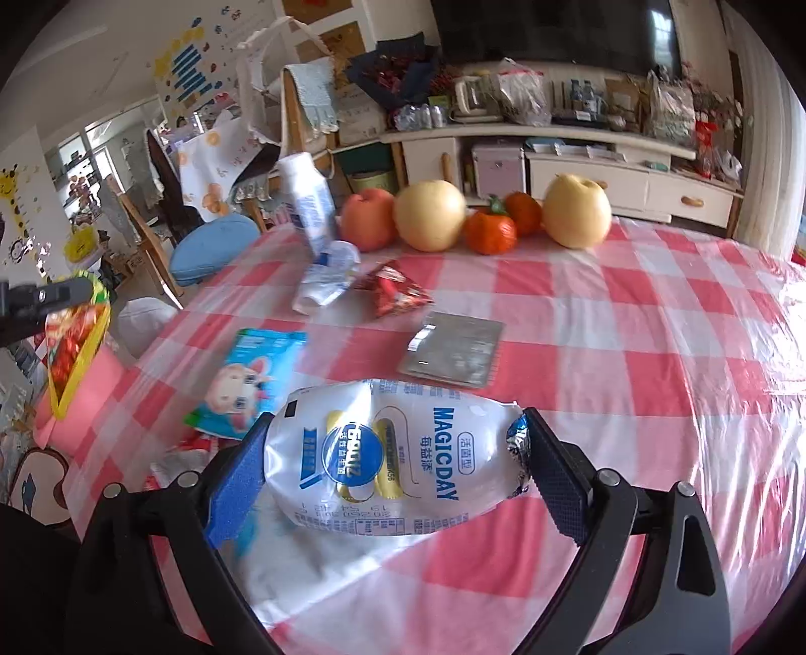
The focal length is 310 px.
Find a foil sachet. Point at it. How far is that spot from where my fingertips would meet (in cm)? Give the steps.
Where the fingertips would meet: at (401, 413), depth: about 12.9 cm
Foil sachet: at (453, 348), depth: about 21.4 cm
Forward = object depth - fingertip depth = 21.4 - 12.9 = 8.5 cm
Right of the fingertips: about 3.7 cm
Down from the fingertips: about -2.3 cm
Distance = sqrt(forward^2 + right^2 + down^2) = sqrt(8.5^2 + 3.7^2 + (-2.3)^2) = 9.6 cm
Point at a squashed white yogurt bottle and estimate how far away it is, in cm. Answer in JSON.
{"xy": [393, 454], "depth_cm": 9.7}
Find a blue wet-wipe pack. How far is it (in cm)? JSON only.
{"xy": [252, 383], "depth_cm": 21.0}
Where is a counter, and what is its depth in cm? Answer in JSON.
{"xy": [654, 323], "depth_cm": 19.7}
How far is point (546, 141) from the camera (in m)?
1.04
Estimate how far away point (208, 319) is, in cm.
34.2
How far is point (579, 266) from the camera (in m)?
0.27
